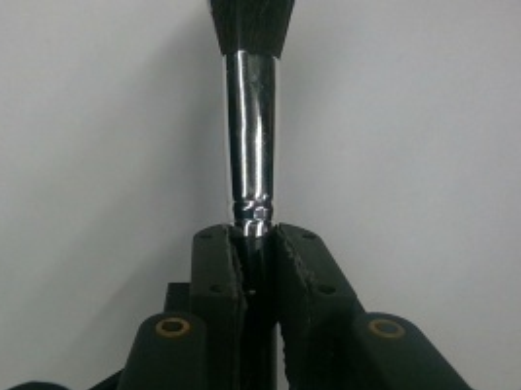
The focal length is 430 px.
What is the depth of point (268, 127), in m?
0.09
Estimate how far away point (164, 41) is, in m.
0.14
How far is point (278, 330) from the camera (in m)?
0.09
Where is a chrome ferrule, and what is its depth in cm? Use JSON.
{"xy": [248, 67], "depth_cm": 8.7}
